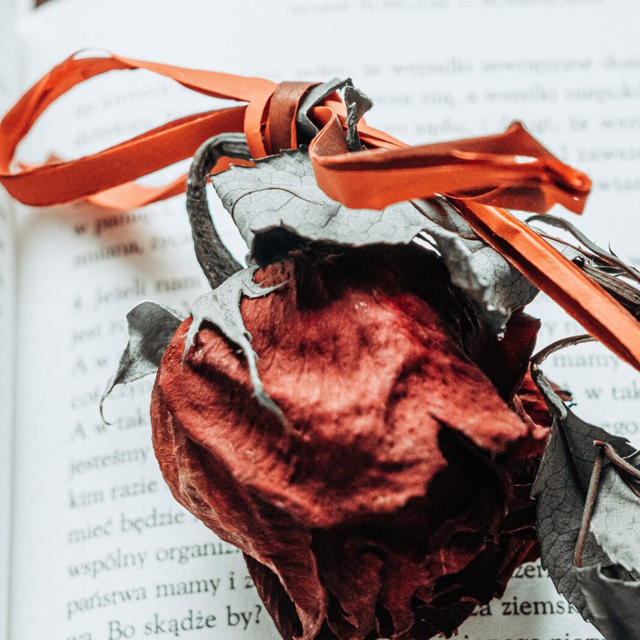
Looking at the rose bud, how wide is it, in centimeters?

around 4.8 cm

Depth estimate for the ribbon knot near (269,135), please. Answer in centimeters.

around 20.0 cm

